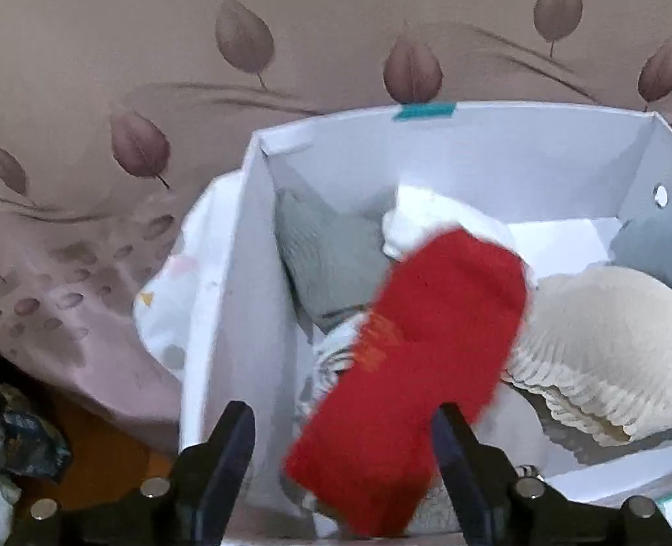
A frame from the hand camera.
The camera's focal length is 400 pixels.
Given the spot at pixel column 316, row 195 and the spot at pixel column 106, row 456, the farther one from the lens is the spot at pixel column 106, row 456.
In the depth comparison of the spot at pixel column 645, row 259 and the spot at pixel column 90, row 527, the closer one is the spot at pixel column 90, row 527.
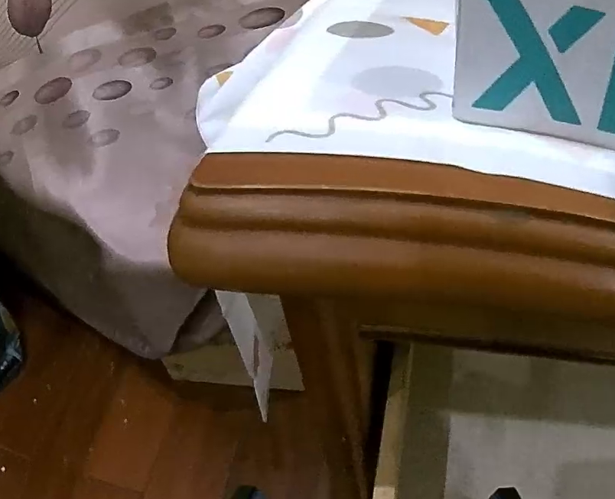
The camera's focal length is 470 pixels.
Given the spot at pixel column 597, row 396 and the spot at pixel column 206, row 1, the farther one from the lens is the spot at pixel column 206, row 1.
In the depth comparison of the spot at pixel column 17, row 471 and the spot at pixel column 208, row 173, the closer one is the spot at pixel column 208, row 173.
